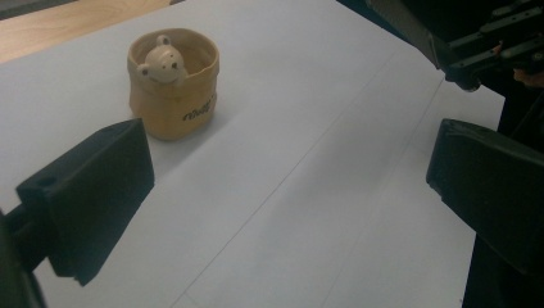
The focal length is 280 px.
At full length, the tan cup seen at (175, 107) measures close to 0.10 metres.
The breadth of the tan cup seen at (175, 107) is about 0.07 metres.
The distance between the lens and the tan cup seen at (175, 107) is 0.24 metres.
